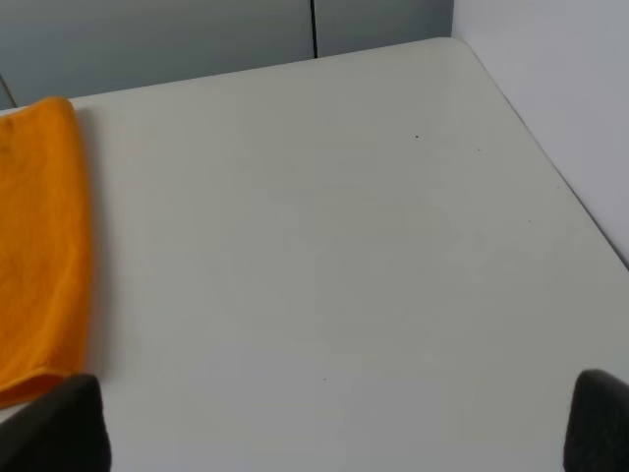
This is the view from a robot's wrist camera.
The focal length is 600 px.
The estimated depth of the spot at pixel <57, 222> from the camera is 51 cm.
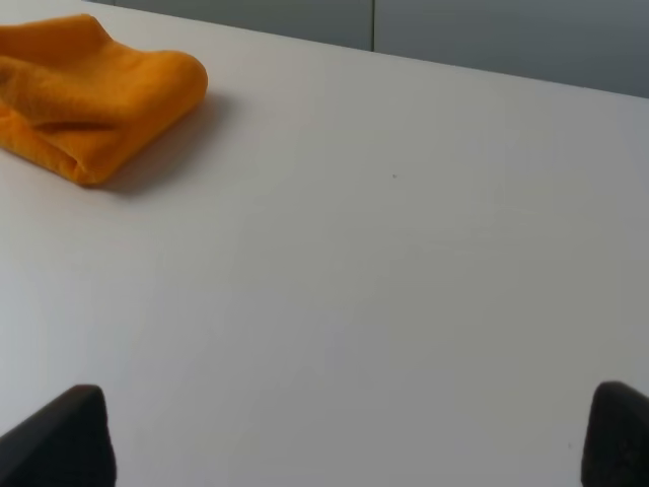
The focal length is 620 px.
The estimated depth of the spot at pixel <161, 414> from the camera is 39 cm.
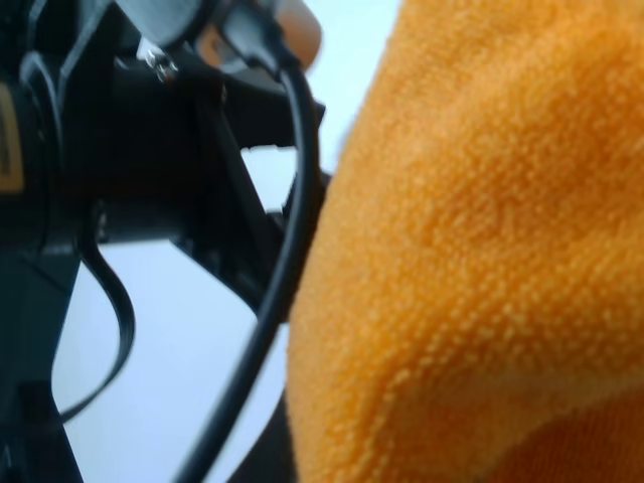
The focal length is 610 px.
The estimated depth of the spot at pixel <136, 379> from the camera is 42 cm.
